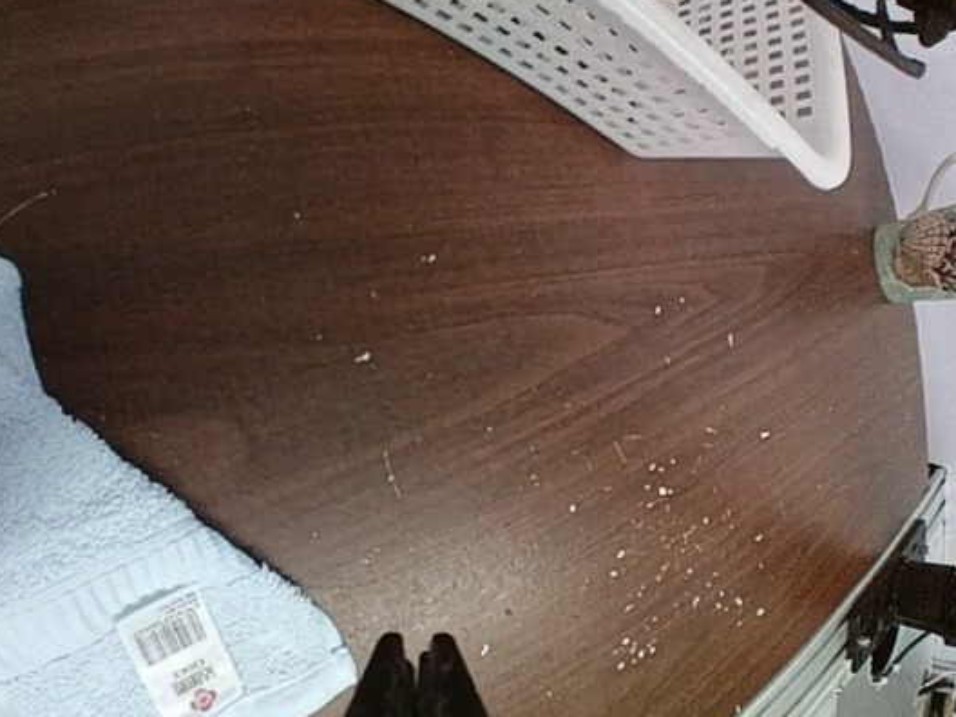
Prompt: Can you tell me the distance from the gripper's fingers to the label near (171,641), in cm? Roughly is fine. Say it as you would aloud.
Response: Eleven centimetres

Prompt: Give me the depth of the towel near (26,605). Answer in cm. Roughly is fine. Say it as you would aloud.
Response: Fourteen centimetres

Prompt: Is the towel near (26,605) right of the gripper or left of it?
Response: Left

